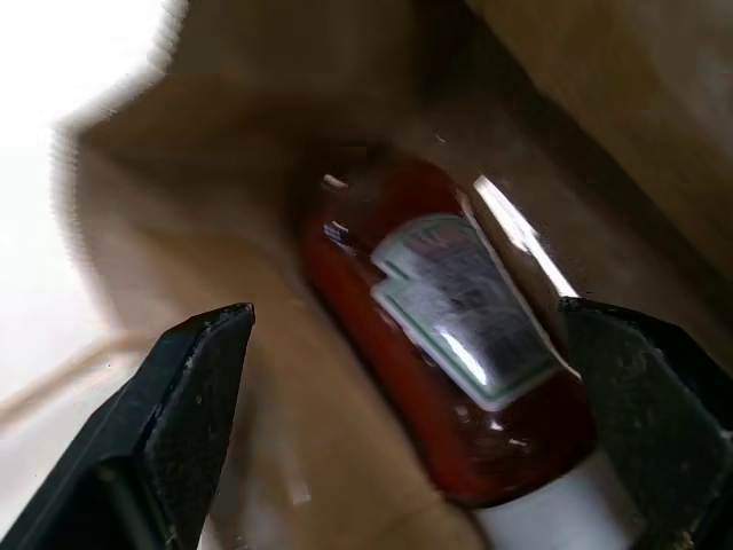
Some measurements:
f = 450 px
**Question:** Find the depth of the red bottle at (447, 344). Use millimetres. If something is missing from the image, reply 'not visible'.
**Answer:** 110 millimetres.

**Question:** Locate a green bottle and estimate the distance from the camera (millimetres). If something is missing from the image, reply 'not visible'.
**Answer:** not visible

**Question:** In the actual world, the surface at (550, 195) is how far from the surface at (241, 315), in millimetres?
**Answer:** 87 millimetres.

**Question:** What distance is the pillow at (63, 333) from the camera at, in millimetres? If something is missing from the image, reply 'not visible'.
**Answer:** not visible

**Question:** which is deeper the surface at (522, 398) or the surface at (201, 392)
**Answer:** The surface at (522, 398).

